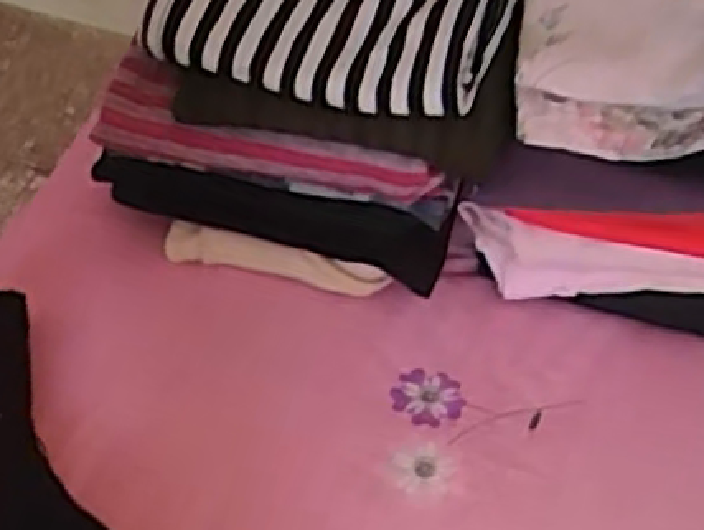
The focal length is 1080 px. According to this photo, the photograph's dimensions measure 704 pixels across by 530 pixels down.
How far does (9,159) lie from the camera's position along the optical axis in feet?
4.85

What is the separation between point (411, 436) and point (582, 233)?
166mm

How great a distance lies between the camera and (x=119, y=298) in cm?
70.9

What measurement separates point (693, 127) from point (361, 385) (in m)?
0.26

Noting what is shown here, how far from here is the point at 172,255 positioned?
0.73 metres

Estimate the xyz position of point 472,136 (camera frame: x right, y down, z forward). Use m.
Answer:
(0.071, -0.076, 0.636)

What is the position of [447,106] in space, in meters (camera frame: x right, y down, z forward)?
(0.056, -0.092, 0.633)

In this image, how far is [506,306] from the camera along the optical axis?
0.73m

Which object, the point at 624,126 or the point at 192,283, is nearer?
the point at 624,126

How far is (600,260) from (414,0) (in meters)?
0.20

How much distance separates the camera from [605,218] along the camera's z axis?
2.153ft

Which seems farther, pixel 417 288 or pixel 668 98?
pixel 417 288

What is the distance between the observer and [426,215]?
687 millimetres

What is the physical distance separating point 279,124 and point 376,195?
0.07 metres

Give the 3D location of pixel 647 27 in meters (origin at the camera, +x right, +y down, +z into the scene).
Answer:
(0.175, -0.141, 0.636)

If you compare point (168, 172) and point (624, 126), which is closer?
point (624, 126)

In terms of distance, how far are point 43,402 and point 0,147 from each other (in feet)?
3.02

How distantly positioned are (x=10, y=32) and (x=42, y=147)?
0.26m

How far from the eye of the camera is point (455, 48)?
2.070 ft

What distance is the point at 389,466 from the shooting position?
64.3 centimetres

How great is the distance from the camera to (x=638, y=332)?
2.395 feet
